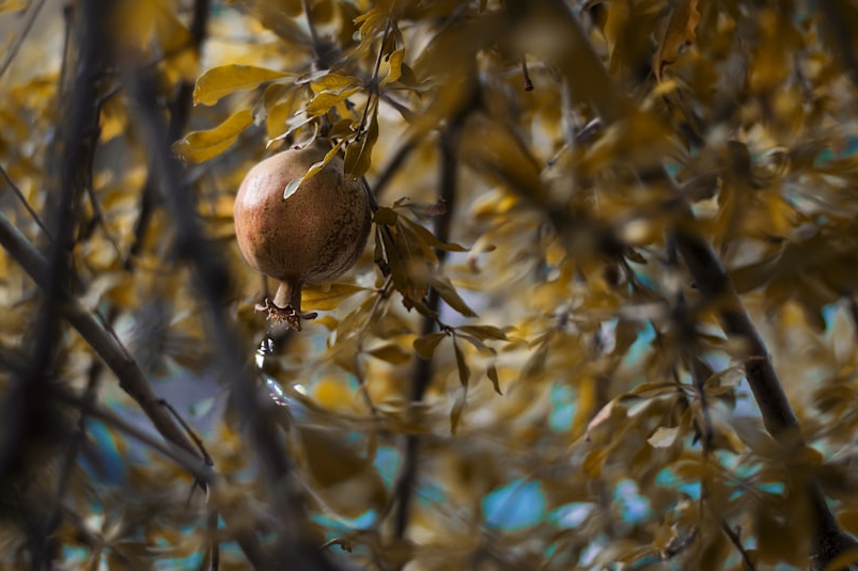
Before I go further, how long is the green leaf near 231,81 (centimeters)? 5.5 centimeters
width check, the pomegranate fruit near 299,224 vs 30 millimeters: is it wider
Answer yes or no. yes
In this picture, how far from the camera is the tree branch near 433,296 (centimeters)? 118.9 centimeters
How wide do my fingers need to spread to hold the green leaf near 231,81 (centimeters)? 1.5 centimeters
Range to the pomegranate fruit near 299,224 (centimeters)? 81.1 centimeters
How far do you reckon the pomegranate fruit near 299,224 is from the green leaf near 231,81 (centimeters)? 9.7 centimeters
